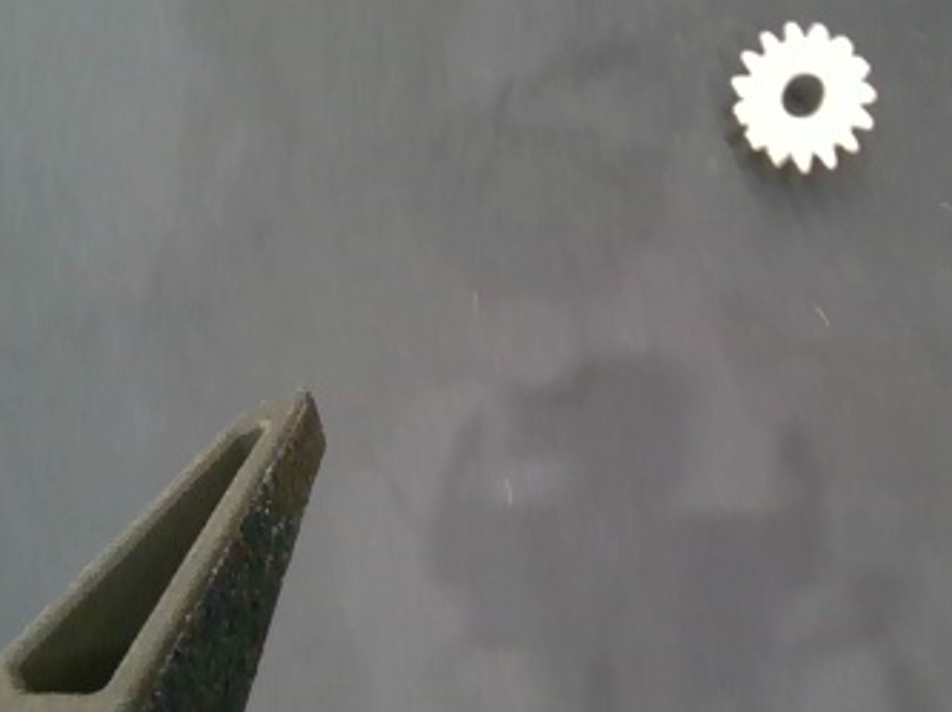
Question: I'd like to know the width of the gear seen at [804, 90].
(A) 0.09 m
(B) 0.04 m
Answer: (B) 0.04 m

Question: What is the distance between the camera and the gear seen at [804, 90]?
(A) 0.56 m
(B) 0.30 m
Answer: (B) 0.30 m

